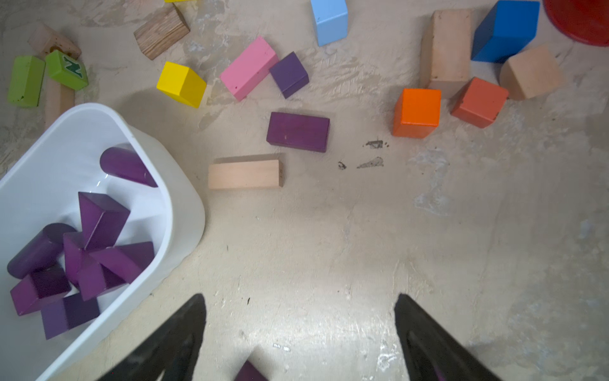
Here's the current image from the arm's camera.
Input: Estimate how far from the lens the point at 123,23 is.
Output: roughly 285 mm
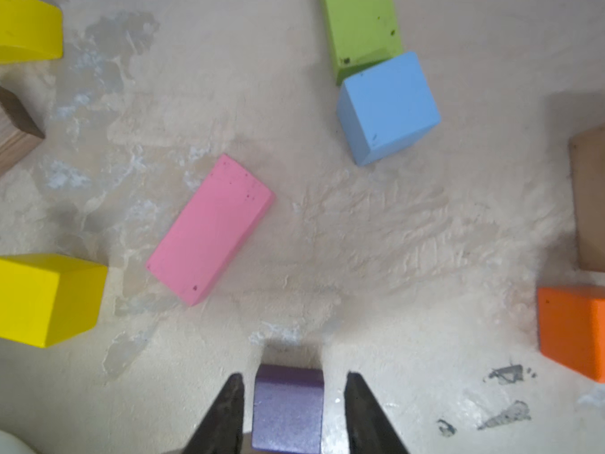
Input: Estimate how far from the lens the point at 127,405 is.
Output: roughly 149 mm
